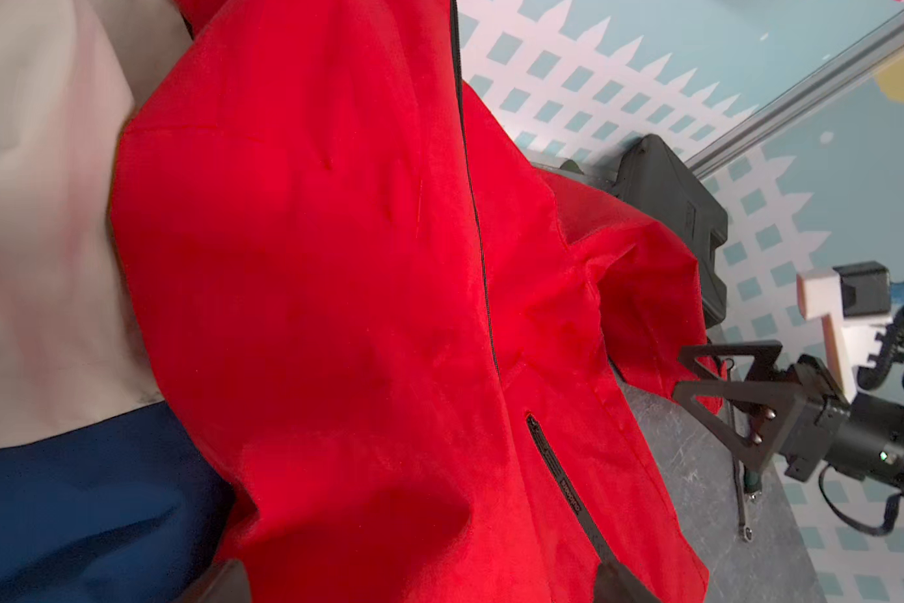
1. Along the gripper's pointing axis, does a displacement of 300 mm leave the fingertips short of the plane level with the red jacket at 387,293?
no
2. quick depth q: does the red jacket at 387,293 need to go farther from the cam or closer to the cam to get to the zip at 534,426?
farther
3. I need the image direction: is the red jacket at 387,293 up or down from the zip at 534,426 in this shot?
up
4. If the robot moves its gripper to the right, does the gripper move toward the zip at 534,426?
yes
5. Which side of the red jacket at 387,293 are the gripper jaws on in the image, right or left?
right
